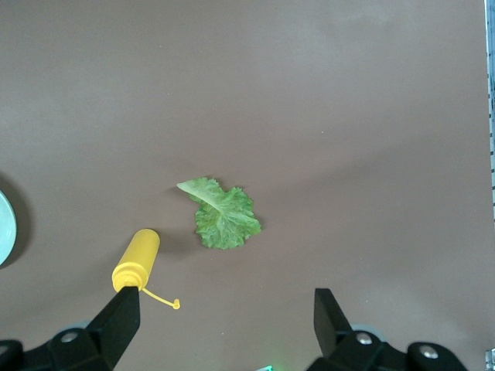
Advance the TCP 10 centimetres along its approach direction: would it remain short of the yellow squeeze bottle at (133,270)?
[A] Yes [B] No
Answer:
A
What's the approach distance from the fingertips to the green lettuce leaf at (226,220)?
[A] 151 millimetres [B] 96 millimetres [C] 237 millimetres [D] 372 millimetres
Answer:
D
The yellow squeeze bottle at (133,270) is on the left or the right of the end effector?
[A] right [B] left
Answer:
B
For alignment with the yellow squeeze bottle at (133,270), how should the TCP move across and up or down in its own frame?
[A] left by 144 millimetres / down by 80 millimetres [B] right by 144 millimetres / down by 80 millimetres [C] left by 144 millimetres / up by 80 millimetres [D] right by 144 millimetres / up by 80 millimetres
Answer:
A
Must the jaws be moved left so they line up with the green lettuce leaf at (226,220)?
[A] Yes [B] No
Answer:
A
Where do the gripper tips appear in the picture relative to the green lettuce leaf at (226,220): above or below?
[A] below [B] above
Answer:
A
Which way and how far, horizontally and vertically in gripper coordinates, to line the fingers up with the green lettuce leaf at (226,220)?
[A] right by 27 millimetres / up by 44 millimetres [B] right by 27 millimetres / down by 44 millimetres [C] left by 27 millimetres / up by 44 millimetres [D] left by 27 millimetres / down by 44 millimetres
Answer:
D
